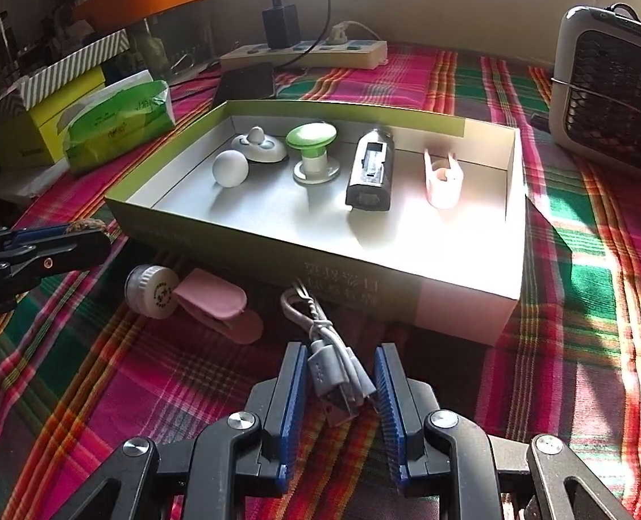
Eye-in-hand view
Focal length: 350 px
> Need the farther of the surface at (361, 357) and the surface at (99, 490) from the camera.
The surface at (361, 357)
> For this image, determine the depth of the surface at (594, 284). [m]
~0.149 m
> Is the separation between the surface at (501, 380) and the camera under 0.09 m? Reply YES or NO.
NO
> what depth is the surface at (613, 195) at
[m]
~0.196 m
> Need to know the nearer one: the surface at (98, 103) or the surface at (479, 385).
The surface at (479, 385)
